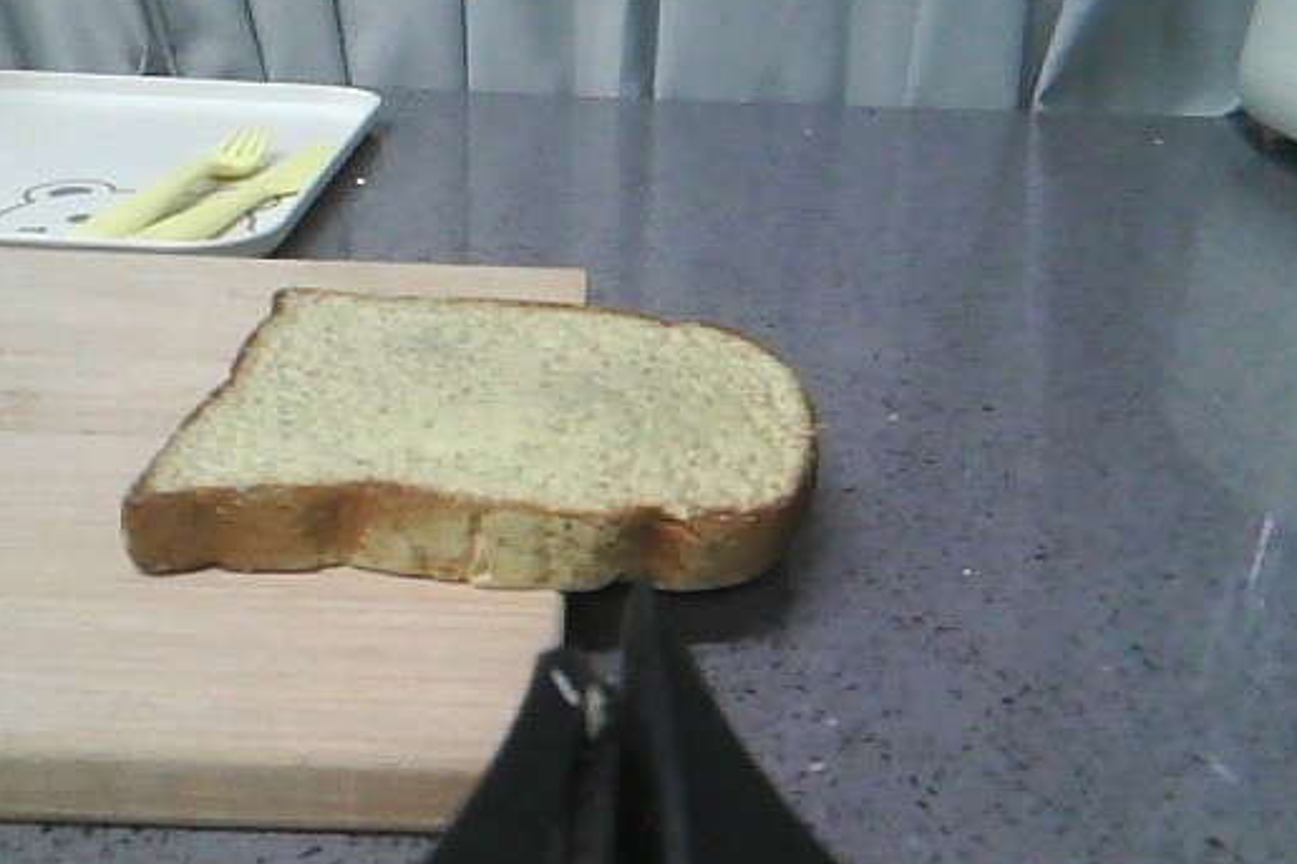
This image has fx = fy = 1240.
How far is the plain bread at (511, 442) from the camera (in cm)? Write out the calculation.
Real size ≈ 14.3 cm
Opposite edges: (175, 428), (817, 456)
Apparent size = √((817 - 175)² + (456 - 428)²) = 643 px
Depth = focal length · real size / apparent size = 1240 · 14.3 / 643 = 27.6 cm
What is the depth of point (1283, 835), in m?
0.221
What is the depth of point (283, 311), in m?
0.335
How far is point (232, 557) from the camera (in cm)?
25.5
